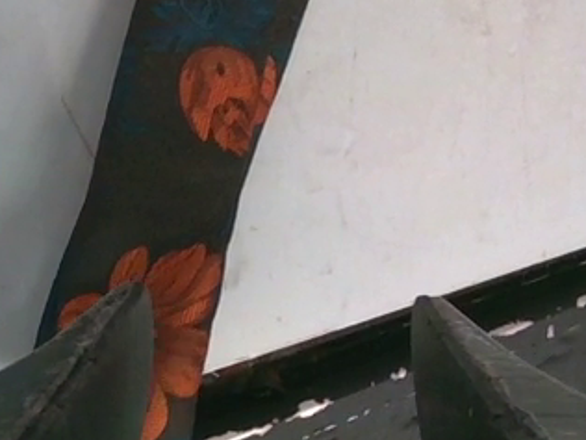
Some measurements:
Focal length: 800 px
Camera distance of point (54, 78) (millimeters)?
About 170 mm.
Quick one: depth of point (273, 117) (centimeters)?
20.0 cm.
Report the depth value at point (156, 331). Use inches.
6.9 in, roughly.
